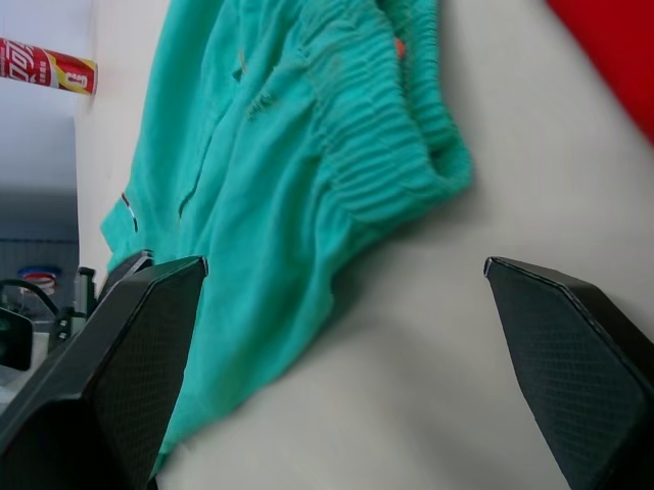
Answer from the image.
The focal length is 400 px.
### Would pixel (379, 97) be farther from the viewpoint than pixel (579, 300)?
yes

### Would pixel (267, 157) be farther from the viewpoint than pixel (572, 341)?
yes

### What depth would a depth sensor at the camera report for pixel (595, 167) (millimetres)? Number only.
83

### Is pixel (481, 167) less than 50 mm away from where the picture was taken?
no

